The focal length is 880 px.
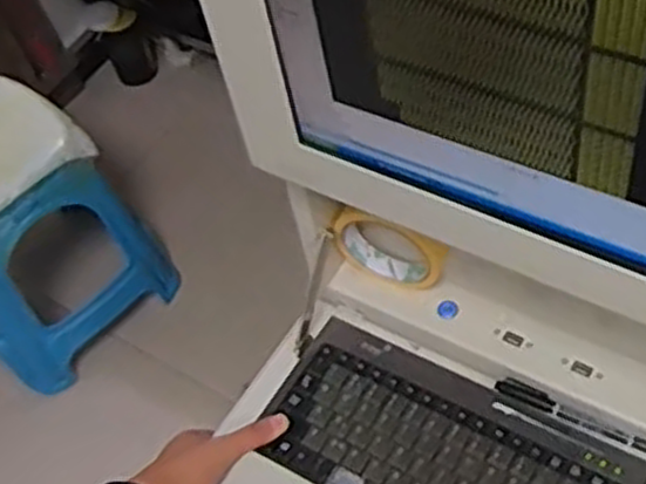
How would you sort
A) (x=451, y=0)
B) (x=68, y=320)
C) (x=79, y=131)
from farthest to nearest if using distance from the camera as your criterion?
(x=68, y=320) > (x=79, y=131) > (x=451, y=0)

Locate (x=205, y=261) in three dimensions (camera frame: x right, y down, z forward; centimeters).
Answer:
(-26.5, 4.5, 203.1)

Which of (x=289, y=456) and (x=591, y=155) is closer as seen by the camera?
(x=591, y=155)

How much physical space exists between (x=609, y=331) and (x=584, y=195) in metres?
0.26

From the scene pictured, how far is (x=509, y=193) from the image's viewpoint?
1.623 feet

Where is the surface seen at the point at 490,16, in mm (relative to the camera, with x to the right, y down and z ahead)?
(79, -106, 409)

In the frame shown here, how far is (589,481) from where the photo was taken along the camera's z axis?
66.1cm

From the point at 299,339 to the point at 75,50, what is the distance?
5.628 ft

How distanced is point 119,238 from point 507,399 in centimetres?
114.4

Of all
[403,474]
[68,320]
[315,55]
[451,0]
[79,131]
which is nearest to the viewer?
[451,0]

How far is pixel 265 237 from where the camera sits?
6.655 feet

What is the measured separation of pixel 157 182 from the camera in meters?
2.22

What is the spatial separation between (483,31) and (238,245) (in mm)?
1622

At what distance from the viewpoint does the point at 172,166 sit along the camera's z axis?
2.23 meters

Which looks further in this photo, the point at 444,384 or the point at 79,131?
the point at 79,131

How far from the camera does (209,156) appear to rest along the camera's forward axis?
2.19m

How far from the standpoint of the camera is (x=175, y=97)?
2.30 meters

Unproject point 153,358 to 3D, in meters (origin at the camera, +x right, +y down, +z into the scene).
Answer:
(-0.354, 0.243, 1.876)

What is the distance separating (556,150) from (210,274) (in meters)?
1.59

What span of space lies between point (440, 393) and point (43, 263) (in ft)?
4.90

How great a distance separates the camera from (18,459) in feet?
6.04

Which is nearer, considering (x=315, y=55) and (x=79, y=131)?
(x=315, y=55)

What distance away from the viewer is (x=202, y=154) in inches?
87.20
